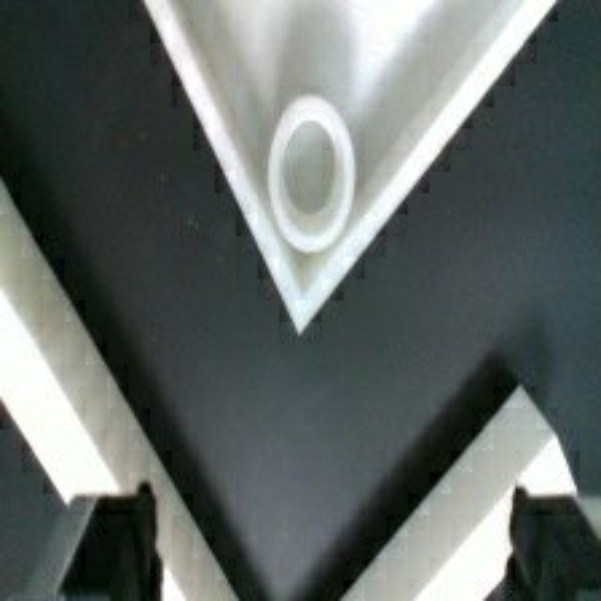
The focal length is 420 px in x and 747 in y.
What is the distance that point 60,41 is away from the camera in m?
0.172

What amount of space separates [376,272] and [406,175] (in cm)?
4.4

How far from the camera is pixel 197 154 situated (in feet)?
0.594

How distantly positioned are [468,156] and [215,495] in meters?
0.147

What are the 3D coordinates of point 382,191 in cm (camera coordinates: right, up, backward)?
(2.8, 2.1, -15.5)

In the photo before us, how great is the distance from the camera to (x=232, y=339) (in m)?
0.195

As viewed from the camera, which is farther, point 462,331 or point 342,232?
point 462,331

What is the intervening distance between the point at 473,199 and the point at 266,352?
0.331ft

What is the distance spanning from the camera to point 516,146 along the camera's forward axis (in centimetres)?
18.7

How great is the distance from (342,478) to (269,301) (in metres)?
0.063

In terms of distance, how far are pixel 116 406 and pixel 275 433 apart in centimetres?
7.1

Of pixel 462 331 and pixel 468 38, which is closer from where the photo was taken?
pixel 468 38

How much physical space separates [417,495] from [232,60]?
14.5cm

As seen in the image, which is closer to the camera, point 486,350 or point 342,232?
point 342,232

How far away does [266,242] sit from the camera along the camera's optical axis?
15.5cm

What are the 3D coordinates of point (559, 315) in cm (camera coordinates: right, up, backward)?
(12.0, -0.5, -20.1)

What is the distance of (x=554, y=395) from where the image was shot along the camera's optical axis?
0.207 m

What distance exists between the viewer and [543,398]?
0.208 m

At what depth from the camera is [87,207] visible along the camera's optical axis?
0.183m

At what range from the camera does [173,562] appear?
0.183 meters

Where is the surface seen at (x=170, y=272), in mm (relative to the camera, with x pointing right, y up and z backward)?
(-60, 6, -189)
